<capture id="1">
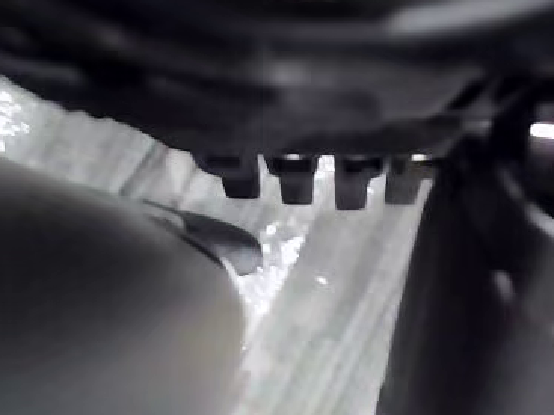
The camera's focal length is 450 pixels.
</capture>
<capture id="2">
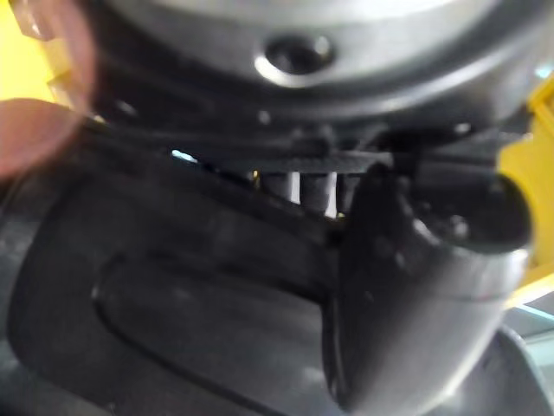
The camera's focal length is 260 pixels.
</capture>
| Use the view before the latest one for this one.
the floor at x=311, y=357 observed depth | 24.1 in |
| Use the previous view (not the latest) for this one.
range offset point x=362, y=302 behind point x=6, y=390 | 19.4 in |
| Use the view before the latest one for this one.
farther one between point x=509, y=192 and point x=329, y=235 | point x=329, y=235 |
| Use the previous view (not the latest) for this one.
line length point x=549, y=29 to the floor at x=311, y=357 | 24.1 in |
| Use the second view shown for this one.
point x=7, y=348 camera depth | 3.4 in |
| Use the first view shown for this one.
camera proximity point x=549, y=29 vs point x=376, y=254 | point x=549, y=29 |
